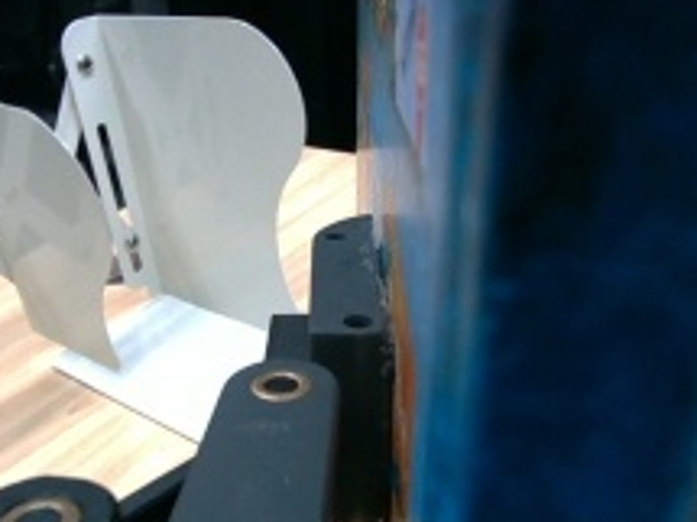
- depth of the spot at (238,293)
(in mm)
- Somewhere near 406 mm.
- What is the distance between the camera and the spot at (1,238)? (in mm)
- 366 mm from the camera.
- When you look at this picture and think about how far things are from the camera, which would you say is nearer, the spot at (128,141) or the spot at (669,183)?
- the spot at (669,183)
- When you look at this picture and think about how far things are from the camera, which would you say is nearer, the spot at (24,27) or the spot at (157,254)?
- Should be the spot at (157,254).
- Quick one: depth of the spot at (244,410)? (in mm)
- Its depth is about 72 mm.
